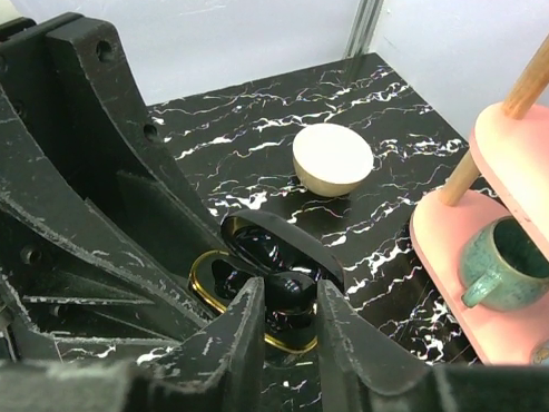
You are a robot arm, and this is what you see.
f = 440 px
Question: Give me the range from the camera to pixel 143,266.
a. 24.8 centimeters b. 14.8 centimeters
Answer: b. 14.8 centimeters

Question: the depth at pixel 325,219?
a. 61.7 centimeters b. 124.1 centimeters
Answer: a. 61.7 centimeters

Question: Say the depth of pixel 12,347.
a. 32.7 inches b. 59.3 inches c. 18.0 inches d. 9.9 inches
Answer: c. 18.0 inches

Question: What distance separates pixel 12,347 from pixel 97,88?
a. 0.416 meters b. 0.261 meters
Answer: a. 0.416 meters

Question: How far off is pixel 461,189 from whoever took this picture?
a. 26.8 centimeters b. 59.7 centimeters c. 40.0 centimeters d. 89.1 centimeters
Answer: b. 59.7 centimeters

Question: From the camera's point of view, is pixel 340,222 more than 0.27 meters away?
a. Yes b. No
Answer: a. Yes

